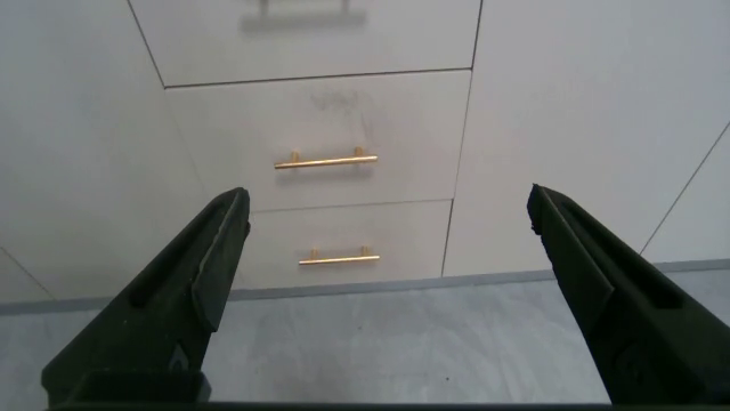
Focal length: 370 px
Is the bottom drawer handle located at x=339, y=259 further away from the camera than point x=286, y=158?
=> Yes
I'm checking: point x=169, y=96 further than 7.7 in from the camera?
=> Yes
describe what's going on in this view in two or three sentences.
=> the camera is facing a set of plain white drawers and panels with slim gold bar handles, above a grey floor. two dark gripper fingers stick in from the lower left and lower right, spread wide apart. nothing is being held between them.
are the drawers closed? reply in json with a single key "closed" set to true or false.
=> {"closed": true}
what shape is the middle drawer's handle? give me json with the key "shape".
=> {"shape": "straight thin bar"}
